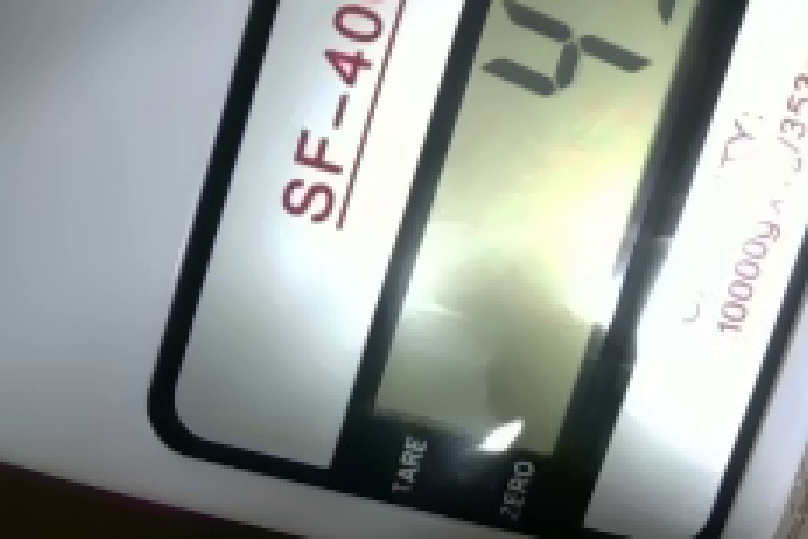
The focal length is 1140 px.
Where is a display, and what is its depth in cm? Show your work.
Location: (596, 1)
Endpoints: (456, 128), (641, 182)
Size in the image = √((641 - 456)² + (182 - 128)²) = 193 px
Actual size ≈ 1.8 cm
Depth = focal length × actual size / size in the image = 1140 × 1.8 / 193 = 10.6 cm
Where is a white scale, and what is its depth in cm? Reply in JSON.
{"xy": [316, 215], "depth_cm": 9.9}
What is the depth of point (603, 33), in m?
0.101
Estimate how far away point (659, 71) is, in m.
0.102
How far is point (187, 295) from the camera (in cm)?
9.9
